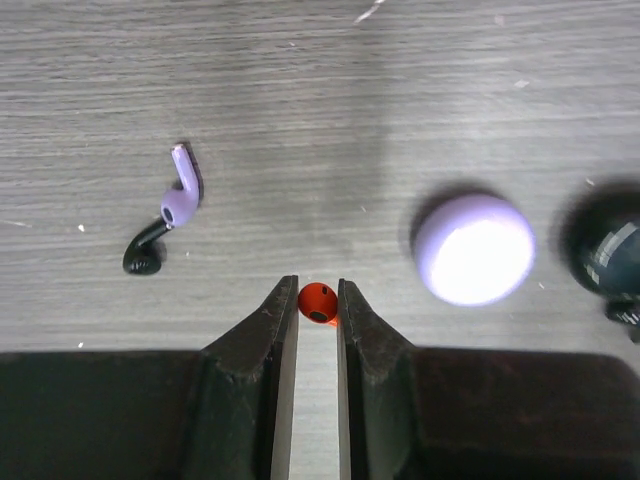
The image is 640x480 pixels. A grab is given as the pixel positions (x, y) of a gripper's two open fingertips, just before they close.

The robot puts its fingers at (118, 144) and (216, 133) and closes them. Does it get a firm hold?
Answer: No

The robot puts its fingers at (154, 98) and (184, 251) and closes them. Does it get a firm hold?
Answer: Yes

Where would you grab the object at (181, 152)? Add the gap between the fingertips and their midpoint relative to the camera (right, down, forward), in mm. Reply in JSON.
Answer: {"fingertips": [[136, 202], [233, 200]], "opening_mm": 42, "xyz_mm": [-58, -17, 167]}

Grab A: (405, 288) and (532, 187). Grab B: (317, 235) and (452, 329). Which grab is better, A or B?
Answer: A

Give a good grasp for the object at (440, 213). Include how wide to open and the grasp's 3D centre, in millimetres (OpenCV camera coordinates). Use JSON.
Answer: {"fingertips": [[398, 283], [542, 198]], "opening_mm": 70, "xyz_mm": [64, 1, 172]}

